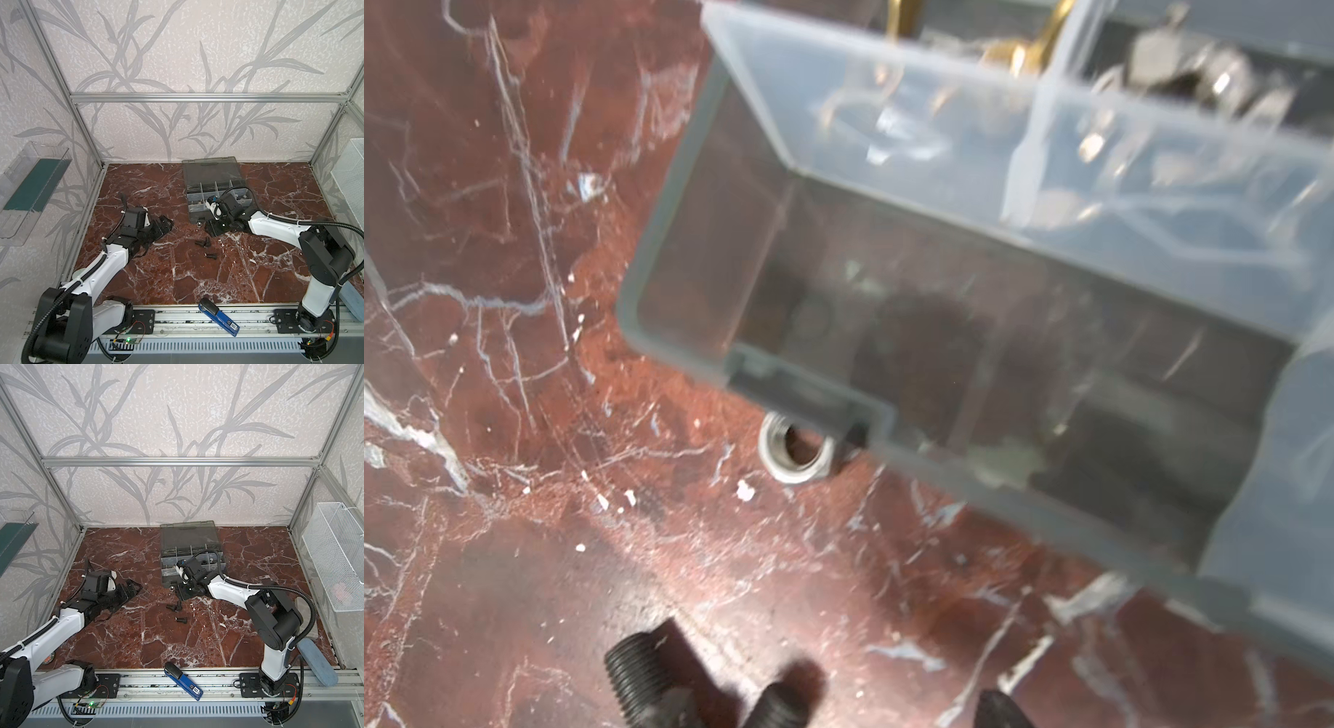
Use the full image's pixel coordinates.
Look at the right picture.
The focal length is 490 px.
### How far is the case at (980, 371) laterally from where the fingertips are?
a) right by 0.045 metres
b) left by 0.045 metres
a

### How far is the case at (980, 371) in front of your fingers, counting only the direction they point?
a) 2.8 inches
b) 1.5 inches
a

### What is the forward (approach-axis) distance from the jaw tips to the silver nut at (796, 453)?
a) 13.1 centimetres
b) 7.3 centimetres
b

